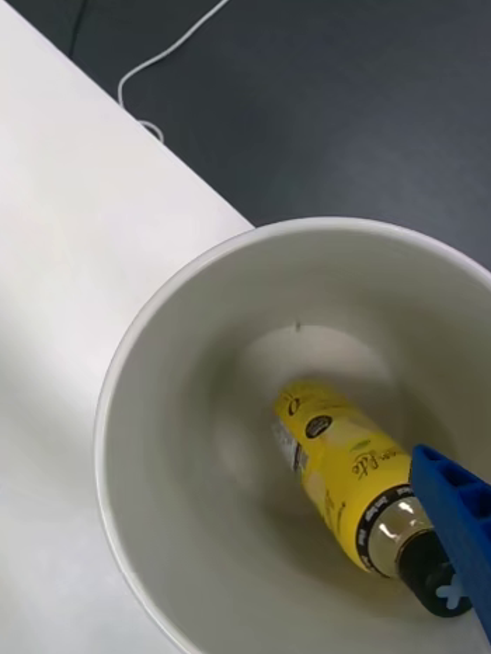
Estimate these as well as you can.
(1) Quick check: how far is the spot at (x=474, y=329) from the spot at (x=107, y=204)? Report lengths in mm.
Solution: around 348 mm
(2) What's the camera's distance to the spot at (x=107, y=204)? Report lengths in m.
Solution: around 0.502 m
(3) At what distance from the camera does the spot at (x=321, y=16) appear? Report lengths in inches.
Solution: around 51.2 in
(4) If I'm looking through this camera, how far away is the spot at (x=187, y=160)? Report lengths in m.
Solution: around 1.285 m
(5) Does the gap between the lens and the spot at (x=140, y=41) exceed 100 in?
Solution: no
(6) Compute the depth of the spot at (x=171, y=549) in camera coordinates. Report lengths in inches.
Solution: around 11.2 in
